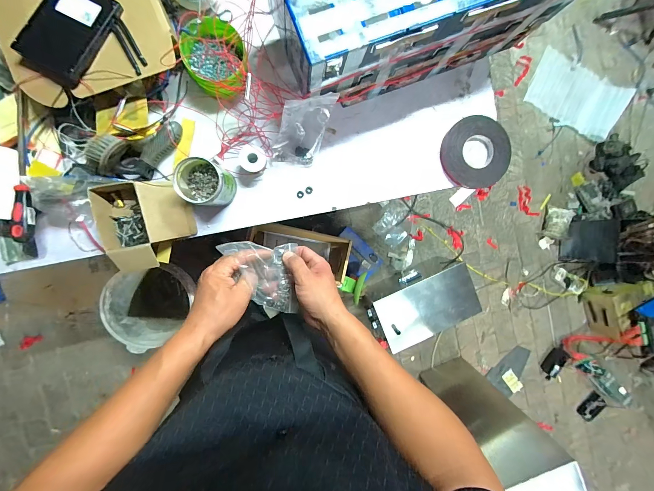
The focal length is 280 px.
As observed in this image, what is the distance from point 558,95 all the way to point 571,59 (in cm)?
21.0

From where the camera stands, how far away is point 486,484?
0.990ft

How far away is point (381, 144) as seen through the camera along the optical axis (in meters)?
0.66

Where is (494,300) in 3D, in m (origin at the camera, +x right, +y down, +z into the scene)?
(0.906, 0.296, 1.490)

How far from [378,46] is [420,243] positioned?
1124 mm

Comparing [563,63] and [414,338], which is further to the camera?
[563,63]

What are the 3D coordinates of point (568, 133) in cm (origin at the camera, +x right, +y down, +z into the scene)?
(134.7, -62.3, 153.8)

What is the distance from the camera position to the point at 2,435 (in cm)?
126.1

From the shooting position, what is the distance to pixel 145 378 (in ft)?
1.03

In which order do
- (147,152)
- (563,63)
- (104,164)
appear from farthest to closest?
(563,63) → (147,152) → (104,164)

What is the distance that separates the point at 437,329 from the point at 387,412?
1.02 meters

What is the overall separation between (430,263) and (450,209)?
301mm

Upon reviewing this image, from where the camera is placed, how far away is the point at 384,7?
41.1cm

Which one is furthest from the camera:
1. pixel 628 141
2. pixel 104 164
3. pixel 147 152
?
pixel 628 141

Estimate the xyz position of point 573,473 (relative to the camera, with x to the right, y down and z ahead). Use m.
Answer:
(0.765, 0.706, 0.854)

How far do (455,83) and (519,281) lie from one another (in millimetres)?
1271

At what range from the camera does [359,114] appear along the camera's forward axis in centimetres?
63.7

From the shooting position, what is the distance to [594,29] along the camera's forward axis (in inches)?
65.83

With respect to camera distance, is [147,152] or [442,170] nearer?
[147,152]

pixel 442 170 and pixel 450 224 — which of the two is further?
pixel 450 224

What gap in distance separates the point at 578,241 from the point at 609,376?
0.72m

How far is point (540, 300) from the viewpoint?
5.016 ft

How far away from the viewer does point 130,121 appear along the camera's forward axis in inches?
20.15
